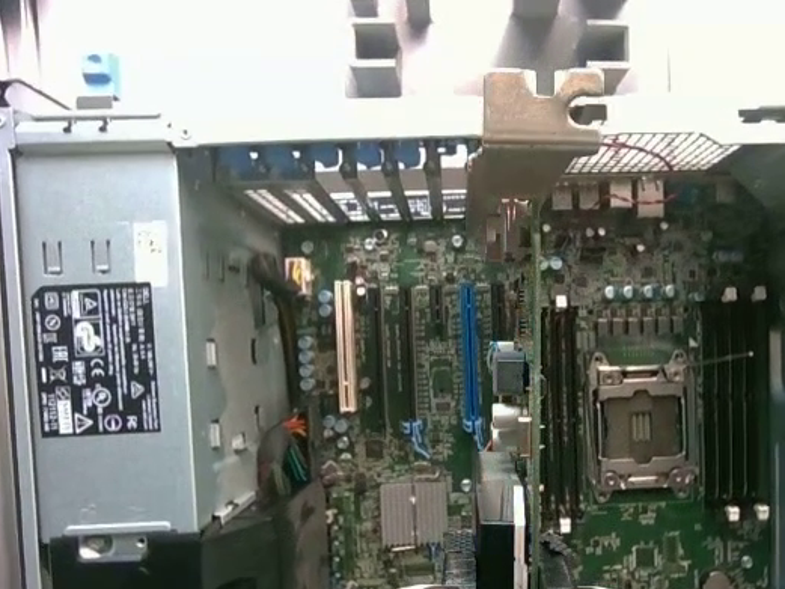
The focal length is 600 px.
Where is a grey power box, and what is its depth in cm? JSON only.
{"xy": [109, 377], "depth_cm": 25.0}
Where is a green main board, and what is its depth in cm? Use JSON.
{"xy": [657, 558], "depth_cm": 41.2}
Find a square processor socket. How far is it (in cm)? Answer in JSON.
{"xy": [642, 427], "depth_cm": 40.6}
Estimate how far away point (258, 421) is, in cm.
34.2
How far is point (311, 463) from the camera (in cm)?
37.9
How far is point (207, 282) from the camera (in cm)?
27.6
